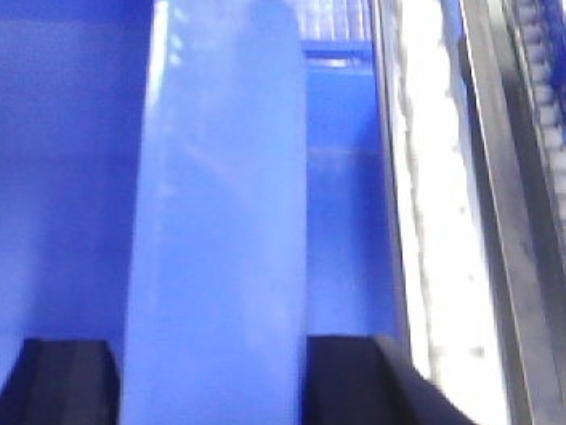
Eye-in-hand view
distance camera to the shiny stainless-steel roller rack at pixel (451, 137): 422mm
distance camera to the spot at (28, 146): 287mm
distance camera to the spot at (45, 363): 103mm
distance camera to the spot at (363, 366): 105mm
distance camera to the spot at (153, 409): 91mm
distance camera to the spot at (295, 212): 99mm
